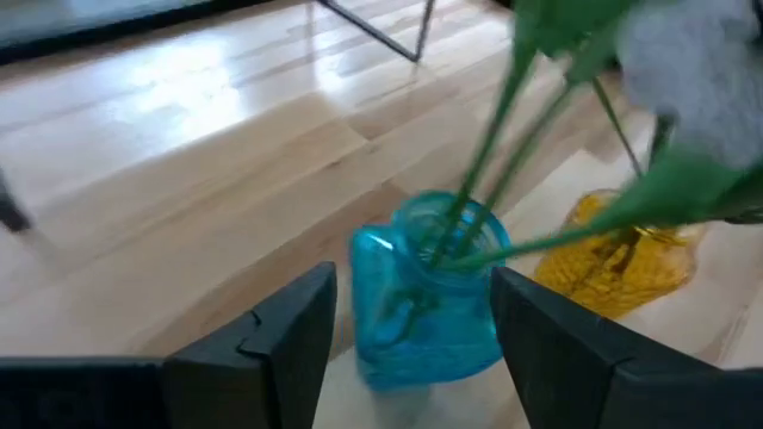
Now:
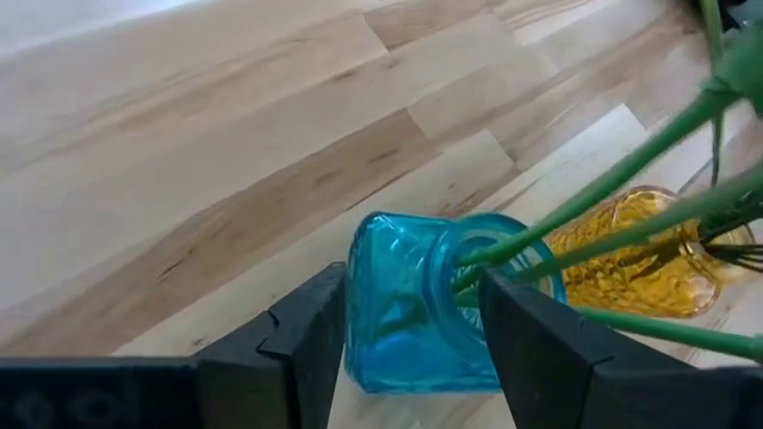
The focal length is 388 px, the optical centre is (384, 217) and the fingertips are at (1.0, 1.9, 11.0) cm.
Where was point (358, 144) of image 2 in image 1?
[351, 212]
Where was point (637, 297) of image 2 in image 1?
[635, 287]
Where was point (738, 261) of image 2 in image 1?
[688, 222]
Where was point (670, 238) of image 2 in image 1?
[626, 224]
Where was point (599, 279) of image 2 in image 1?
[591, 283]
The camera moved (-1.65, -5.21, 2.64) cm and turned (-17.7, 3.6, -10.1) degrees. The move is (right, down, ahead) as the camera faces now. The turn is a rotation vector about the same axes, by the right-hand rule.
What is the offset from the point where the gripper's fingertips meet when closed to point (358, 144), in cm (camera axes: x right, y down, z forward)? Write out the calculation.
In image 1: (351, 212)
Lens distortion: small
Corrected for the turn = (351, 212) rotated by (17.7, -3.6, 10.1) degrees = (336, 79)
Parallax in y = 79 - 144 = -65 px
Pixels from centre = 79 - 217 = -138 px
Depth = (focal length * move down - pixels from centre * move ahead) / parallax = (388 * (-5.21) - (-138) * 2.64) / (-65) = (-2021.48 - (-364.32)) / (-65) = -1657.16 / (-65) = 25.5 cm
Right of the camera = (x - centre x) * depth / focal length = (358 - 384) * 25.5 / 388 = -1.7 cm
Down from the camera = (y - centre y) * depth / focal length = (144 - 217) * 25.5 / 388 = -4.8 cm
From the fingertips = (right, down, depth) - fingertips = (-1.7, -4.8, 25.5) - (1.0, 1.9, 11.0) = (-2.7, -6.7, 14.5) cm
Between the fingers? no
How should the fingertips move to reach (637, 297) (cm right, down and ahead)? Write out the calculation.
In image 1: (635, 287)
Lens distortion: small
Corrected for the turn = (635, 287) rotated by (17.7, -3.6, 10.1) degrees = (592, 205)
Parallax in y = 205 - 297 = -92 px
Pixels from centre = 205 - 217 = -12 px
Depth = (focal length * move down - pixels from centre * move ahead) / parallax = (388 * (-5.21) - (-12) * 2.64) / (-92) = (-2021.48 - (-31.68)) / (-92) = -1989.8 / (-92) = 21.6 cm
Right of the camera ~ 14.3 cm
Down from the camera ~ 4.5 cm
From the fingertips = (right, down, depth) - fingertips = (14.3, 4.5, 21.6) - (1.0, 1.9, 11.0) = (13.3, 2.6, 10.6) cm
Between the fingers? no
